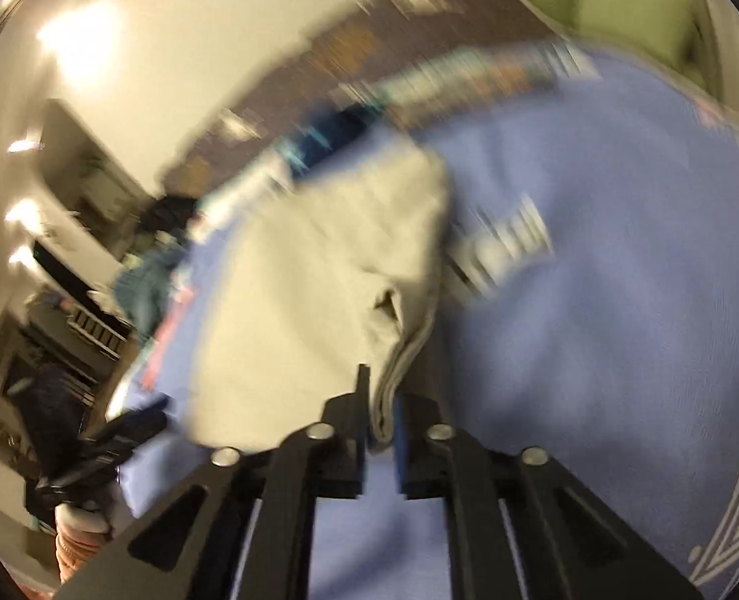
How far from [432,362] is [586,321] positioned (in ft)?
0.25

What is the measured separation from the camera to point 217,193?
1.17 m

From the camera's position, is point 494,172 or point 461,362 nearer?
point 461,362

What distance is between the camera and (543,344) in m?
0.12

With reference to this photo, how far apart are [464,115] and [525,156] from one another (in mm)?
131

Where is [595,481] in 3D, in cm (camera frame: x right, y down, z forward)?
(8.3, 6.9, 7.5)

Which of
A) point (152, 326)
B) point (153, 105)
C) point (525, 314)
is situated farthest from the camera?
point (153, 105)

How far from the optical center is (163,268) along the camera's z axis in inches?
37.13

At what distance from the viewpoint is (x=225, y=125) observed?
3.753ft

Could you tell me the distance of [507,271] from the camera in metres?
0.15

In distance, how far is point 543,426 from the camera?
10.1 centimetres

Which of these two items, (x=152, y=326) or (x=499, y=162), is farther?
(x=152, y=326)

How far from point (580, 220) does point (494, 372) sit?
0.10 meters

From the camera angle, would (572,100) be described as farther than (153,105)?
No

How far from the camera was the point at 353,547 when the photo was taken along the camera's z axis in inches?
4.13

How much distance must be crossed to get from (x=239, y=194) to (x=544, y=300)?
1084 mm

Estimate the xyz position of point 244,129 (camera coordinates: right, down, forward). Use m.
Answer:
(-0.552, -0.742, 1.113)

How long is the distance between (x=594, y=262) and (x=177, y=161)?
5.934ft

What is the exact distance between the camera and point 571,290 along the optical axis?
125mm

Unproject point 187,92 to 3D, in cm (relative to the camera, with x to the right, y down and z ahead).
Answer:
(-96.0, -106.9, 110.4)

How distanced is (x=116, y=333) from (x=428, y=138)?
457.9 centimetres

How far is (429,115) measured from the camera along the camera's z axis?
297mm

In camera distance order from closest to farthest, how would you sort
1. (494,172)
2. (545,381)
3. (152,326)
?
(545,381) → (494,172) → (152,326)
